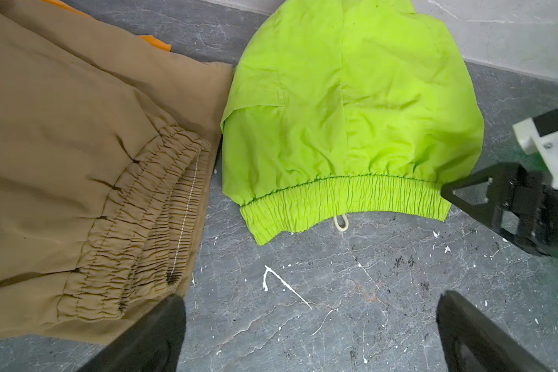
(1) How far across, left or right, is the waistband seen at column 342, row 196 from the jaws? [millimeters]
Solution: It comes to 40 mm to the right.
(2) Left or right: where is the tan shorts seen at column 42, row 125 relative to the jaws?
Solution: Left, as far as I can tell.
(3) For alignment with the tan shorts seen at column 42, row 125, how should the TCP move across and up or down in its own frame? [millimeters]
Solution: You'd move 215 mm to the left and 21 mm up.
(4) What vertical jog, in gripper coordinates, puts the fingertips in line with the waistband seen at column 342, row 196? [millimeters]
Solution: For the arm to point straight at the waistband seen at column 342, row 196, its up/down shift in the gripper's frame is 88 mm down.
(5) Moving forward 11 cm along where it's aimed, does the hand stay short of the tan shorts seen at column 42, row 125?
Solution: yes
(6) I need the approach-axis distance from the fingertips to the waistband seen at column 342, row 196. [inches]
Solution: The waistband seen at column 342, row 196 is 8.2 in ahead.
